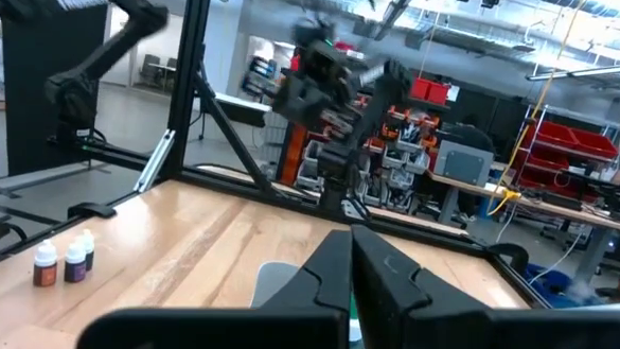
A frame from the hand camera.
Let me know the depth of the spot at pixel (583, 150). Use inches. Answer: Close to 138.0 in.
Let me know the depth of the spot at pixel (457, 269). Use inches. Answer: Close to 25.8 in.
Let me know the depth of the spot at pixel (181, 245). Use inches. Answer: Close to 19.9 in.
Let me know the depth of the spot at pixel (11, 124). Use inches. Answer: Close to 88.1 in.
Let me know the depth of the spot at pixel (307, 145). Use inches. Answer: Close to 101.1 in.
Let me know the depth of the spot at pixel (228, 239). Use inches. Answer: Close to 22.0 in.
